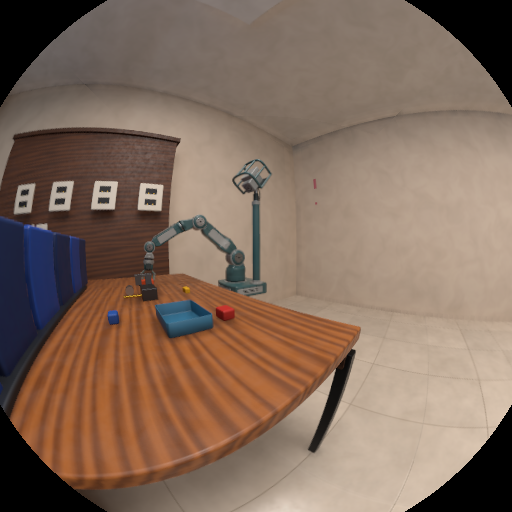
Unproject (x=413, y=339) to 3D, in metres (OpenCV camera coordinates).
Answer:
(1.891, 1.002, 1.376)

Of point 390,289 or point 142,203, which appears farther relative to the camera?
point 390,289

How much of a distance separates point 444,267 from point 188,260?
3838 millimetres

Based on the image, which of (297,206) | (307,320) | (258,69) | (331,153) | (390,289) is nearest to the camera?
(307,320)

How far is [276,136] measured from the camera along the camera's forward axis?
3316 millimetres

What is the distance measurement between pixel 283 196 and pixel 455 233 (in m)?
3.320

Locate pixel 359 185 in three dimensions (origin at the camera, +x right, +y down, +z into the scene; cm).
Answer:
(187.2, -127.5, 267.8)

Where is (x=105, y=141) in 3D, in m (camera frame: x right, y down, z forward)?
(-1.679, -1.278, 1.182)

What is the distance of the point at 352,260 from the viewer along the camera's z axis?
9.518ft

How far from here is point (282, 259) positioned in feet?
11.602

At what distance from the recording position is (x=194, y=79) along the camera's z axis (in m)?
1.553

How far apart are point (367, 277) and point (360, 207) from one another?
1.242 meters

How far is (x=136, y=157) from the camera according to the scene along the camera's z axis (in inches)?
58.34

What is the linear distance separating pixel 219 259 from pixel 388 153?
3.428m

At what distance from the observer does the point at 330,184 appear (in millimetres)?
3122

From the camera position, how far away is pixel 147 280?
837 millimetres

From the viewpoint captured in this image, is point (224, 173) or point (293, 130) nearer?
point (224, 173)

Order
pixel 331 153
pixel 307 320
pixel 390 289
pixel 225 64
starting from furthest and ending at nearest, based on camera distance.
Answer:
pixel 331 153, pixel 390 289, pixel 225 64, pixel 307 320

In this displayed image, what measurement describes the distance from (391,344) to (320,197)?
2.899 meters

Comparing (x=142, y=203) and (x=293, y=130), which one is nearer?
(x=142, y=203)

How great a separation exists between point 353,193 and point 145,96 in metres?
3.848

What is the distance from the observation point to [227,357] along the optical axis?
1.194 ft

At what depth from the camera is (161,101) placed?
5.561 feet
